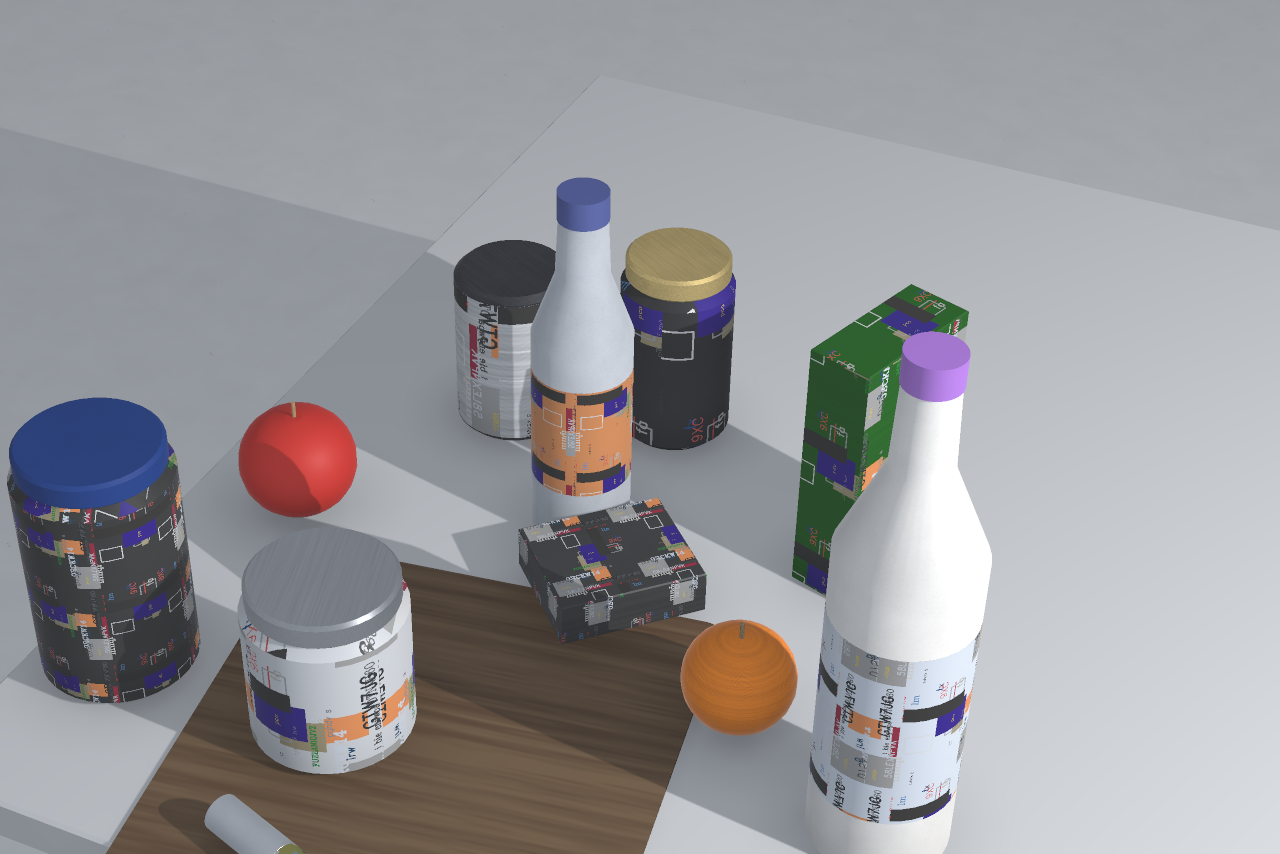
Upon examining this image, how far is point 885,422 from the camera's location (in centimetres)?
121.7

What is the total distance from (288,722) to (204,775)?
0.204 feet

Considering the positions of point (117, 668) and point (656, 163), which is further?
point (656, 163)

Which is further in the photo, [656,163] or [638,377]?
[656,163]

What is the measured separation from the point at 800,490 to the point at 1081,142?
1.925 m

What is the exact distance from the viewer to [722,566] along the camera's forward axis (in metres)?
1.309

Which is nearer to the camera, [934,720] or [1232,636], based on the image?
[934,720]

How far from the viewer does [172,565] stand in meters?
1.171

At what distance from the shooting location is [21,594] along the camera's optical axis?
225.3 centimetres

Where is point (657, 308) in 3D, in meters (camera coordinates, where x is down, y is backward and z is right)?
(-0.072, -1.331, 0.011)

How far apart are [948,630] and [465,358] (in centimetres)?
46.1

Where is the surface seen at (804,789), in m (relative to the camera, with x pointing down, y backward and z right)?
(0.193, -1.164, 0.087)

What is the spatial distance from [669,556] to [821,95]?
1981mm

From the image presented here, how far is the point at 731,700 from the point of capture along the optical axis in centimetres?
115.7

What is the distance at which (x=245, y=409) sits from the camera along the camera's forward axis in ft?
8.259

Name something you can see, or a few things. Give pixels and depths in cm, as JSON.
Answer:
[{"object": "can", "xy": [498, 333], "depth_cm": 135.0}, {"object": "box", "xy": [611, 570], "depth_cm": 125.8}]

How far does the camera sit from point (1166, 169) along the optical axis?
3.007 m

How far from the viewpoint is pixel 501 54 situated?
3.235m
